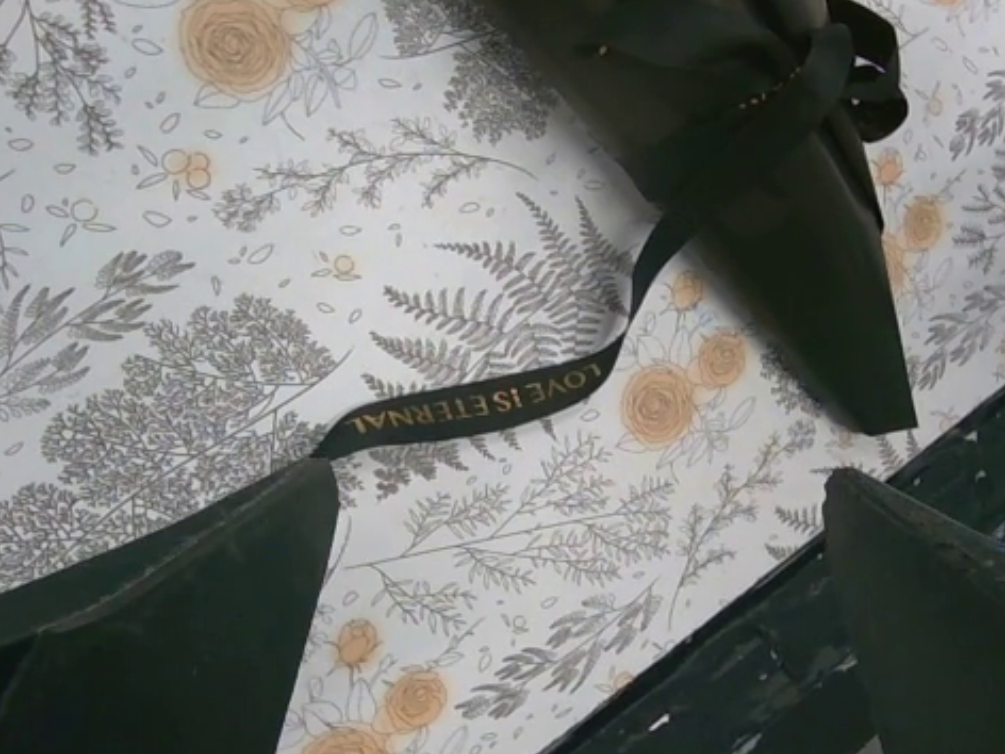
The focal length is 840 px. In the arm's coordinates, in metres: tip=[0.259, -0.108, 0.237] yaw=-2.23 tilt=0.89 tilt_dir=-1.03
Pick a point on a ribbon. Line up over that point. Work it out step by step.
Ribbon: pixel (484, 399)
Going straight down, the gripper lands at: (366, 392)
Offset right in the picture: about 0.049 m
Offset up in the picture: about -0.005 m
Picture right, in the arm's axes = (cos(yaw), sin(yaw)) = (cos(-2.23), sin(-2.23)) = (-0.612, -0.790)
Picture up, in the arm's axes = (-sin(yaw), cos(yaw)) = (0.790, -0.612)
Move = offset right * picture right + offset up * picture up = 0.049 * (-0.612, -0.790) + (-0.005) * (0.790, -0.612) = (-0.034, -0.036) m
New position = tip + move = (0.259, -0.108) + (-0.034, -0.036) = (0.225, -0.144) m
Length of the move = sqrt((-0.034)^2 + (-0.036)^2) = 0.050 m
Lined up to begin with (within 0.02 m)? 0.050 >= 0.02, so no
